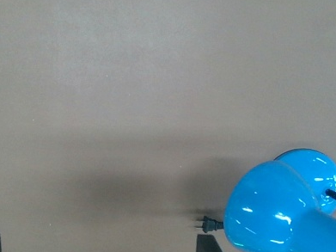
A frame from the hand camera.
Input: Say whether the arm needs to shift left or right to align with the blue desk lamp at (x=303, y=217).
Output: right
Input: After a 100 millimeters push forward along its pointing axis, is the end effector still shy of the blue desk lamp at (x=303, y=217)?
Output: yes
